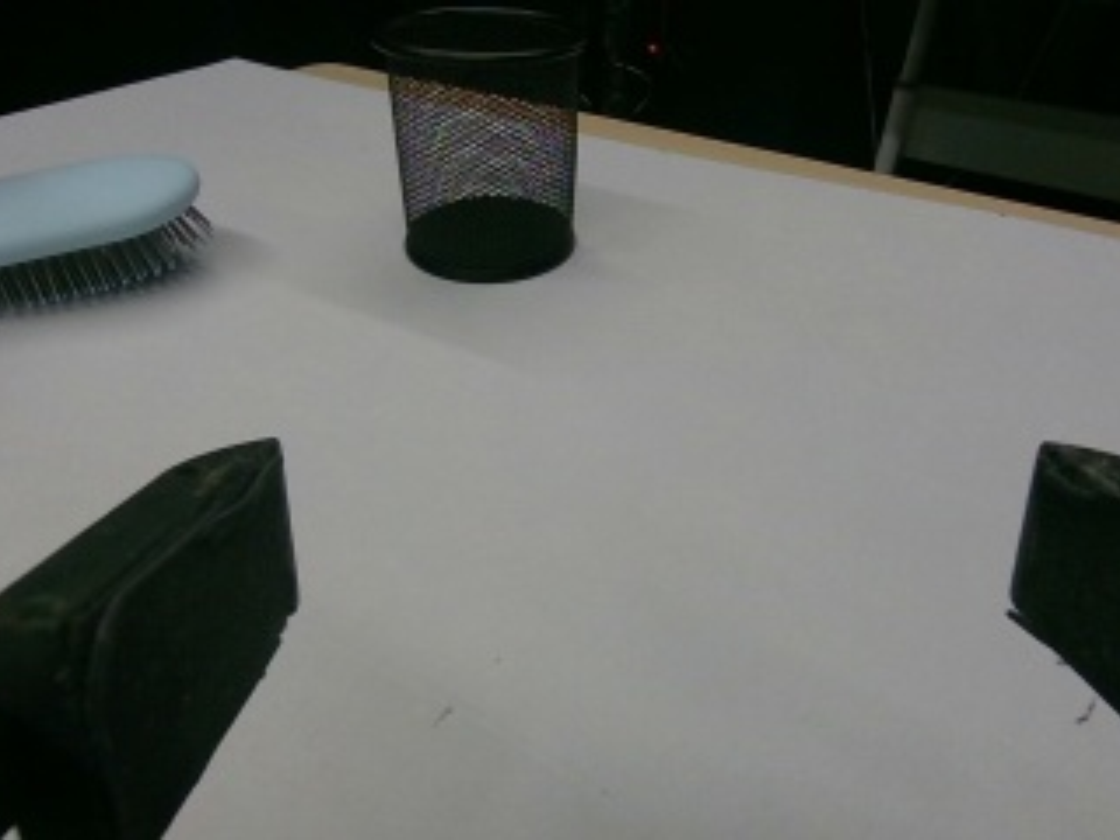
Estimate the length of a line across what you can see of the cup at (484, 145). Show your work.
Actual size ≈ 7.6 cm
Edges: (397, 145), (575, 145)
Apparent size = 575 - 397 = 178 px
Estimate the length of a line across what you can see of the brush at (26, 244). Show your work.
Actual size ≈ 5.9 cm
Edges: (12, 175), (39, 305)
Apparent size = sqrt((39 - 12)^2 + (305 - 175)^2) = 133 px
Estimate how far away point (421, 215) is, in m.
0.34
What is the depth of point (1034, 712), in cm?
18.5
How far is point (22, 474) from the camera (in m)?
0.24
